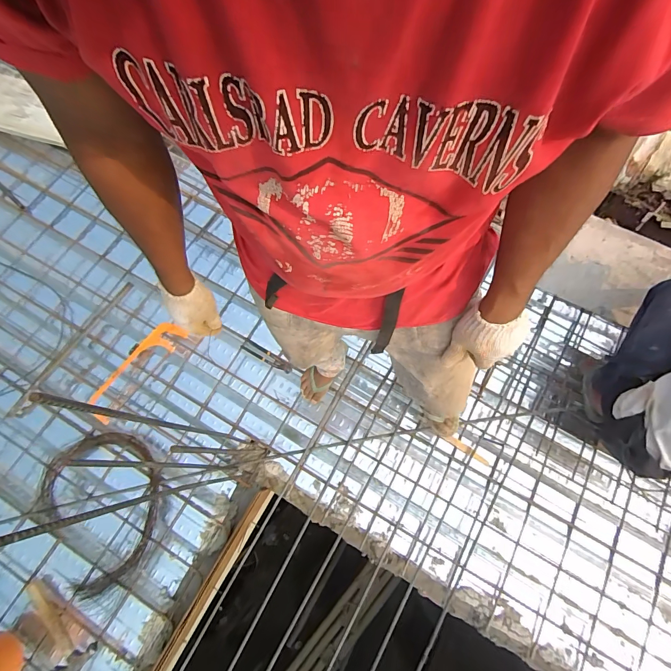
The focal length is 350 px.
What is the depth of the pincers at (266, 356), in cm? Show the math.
Opposite edges: (242, 343), (291, 370)
True size ≈ 22.2 cm
Size in the image = √((291 − 242)² + (370 − 343)²) = 56 px
Distance = focal length × true size / size in the image = 350 × 22.2 / 56 = 138.8 cm
